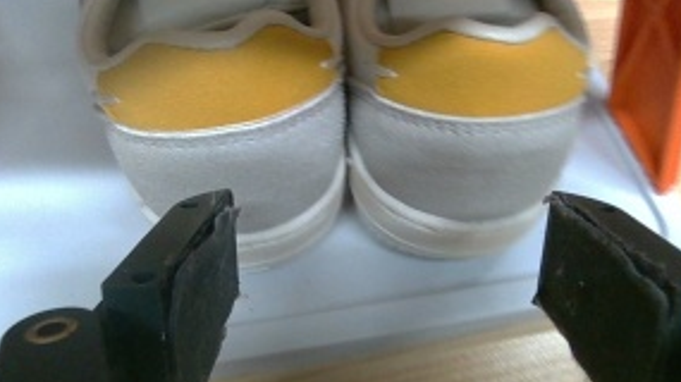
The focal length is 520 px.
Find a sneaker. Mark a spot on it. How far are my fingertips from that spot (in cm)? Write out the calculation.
Where the fingertips would meet: pixel (386, 228), depth ≈ 11.2 cm
Sneaker: pixel (211, 37), depth ≈ 10.4 cm
Ahead = object depth − fingertip depth = 10.4 − 11.2 = -0.8 cm
Right of the fingertips ≈ -3.6 cm
Down from the fingertips ≈ -3.9 cm
Total distance = √(ahead² + right² + down²) = √((-0.8)² + (-3.6)² + (-3.9)²) = 5.4 cm
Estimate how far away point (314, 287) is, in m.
0.144
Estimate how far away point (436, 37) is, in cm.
11.0
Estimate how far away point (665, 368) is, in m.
0.069
